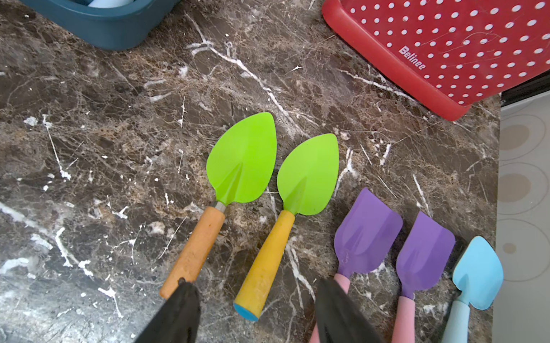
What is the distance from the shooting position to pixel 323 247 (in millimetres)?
298

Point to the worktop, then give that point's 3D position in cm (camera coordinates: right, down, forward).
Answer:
[83, 164], at (-18.0, -0.6, 21.3)

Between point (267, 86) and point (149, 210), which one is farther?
point (267, 86)

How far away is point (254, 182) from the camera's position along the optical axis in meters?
0.27

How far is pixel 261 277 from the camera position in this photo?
0.23m

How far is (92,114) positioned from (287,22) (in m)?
0.28

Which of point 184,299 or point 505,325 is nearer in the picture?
point 184,299

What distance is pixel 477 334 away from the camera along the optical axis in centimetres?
36.3

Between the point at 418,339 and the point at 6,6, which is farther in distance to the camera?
the point at 418,339

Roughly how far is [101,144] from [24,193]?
0.07m

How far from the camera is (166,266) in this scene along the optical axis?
22.8cm

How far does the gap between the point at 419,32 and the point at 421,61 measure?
1.64 inches

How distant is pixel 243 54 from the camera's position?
302mm

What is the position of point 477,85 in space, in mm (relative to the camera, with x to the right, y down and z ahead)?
(277, -112, 346)

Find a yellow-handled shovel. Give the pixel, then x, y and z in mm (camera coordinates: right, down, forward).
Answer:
(282, 228), at (7, 55, 261)

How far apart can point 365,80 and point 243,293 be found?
1.082 ft

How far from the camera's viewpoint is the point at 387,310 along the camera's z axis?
0.32 m

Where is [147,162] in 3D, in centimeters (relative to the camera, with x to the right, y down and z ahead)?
(-13.0, -0.9, 23.5)

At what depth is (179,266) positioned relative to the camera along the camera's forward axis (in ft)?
0.67
